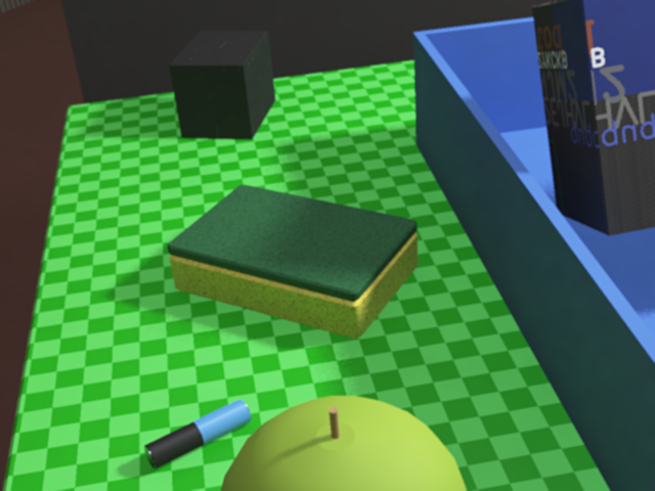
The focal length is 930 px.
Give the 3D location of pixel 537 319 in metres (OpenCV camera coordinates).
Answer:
(0.091, 0.032, 0.402)

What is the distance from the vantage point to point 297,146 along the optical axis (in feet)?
2.004

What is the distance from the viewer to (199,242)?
0.463 meters

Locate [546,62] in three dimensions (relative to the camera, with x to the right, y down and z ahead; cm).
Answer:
(10.2, -8.5, 43.6)

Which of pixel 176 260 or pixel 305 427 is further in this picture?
pixel 176 260

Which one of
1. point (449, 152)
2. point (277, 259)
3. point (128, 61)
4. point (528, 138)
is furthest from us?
point (128, 61)

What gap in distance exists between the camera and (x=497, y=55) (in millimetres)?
571

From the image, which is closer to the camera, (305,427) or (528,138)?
(305,427)

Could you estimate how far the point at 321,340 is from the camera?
1.427ft

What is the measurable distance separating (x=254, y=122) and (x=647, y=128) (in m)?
0.299

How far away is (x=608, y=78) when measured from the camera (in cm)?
38.7

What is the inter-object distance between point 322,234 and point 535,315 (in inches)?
4.50

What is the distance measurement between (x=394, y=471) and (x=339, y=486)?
0.056ft

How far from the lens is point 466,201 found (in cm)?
49.4

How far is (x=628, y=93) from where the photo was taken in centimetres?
39.0

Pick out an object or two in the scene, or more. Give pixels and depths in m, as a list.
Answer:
- sponge [296, 258]: 0.444 m
- block [223, 84]: 0.606 m
- battery [197, 434]: 0.374 m

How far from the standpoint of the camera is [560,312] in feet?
1.219

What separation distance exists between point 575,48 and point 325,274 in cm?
14.8
